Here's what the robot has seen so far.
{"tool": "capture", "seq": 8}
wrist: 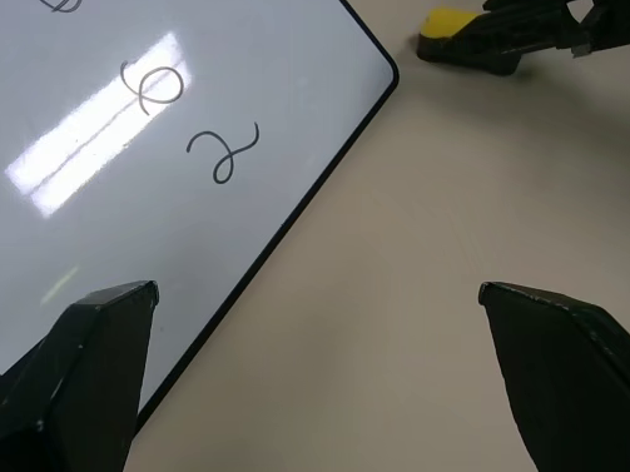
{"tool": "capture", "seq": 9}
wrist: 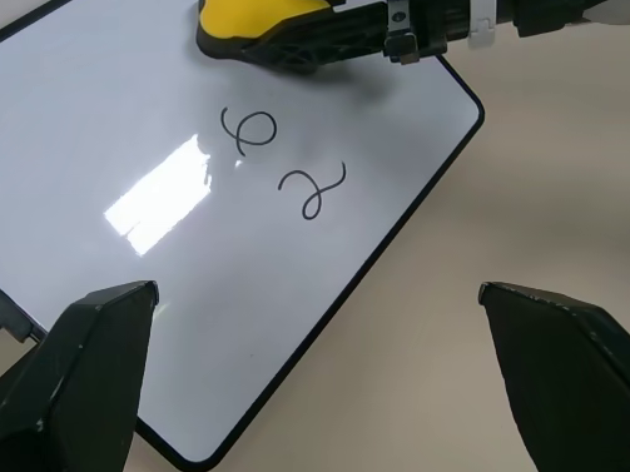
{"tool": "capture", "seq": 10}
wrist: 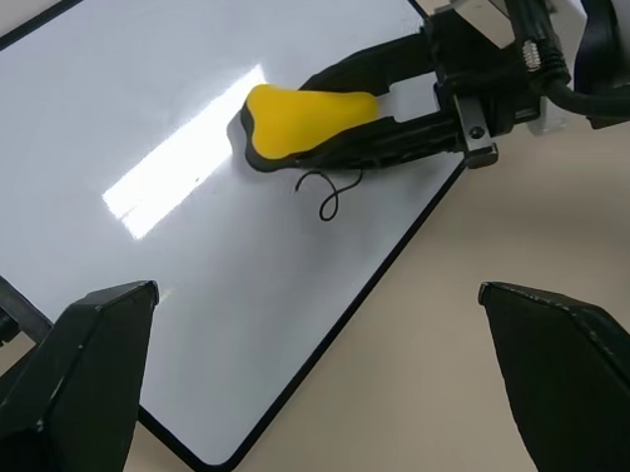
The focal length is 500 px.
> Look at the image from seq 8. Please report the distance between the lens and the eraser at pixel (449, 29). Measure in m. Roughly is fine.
0.33 m.
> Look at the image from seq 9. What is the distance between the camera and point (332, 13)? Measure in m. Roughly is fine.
0.23 m.
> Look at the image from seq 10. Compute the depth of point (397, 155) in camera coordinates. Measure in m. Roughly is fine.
0.23 m.
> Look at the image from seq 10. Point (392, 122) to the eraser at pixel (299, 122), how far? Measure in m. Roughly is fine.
0.04 m.
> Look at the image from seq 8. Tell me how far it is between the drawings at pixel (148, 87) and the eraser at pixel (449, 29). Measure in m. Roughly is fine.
0.21 m.
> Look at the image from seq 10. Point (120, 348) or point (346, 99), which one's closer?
Point (120, 348).
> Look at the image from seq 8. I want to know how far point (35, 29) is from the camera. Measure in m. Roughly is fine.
0.19 m.
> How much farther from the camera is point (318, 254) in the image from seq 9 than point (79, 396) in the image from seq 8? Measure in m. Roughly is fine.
0.18 m.
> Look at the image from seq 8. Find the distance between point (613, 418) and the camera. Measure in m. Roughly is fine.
0.07 m.
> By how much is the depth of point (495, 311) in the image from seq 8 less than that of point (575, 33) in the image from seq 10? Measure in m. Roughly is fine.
0.09 m.
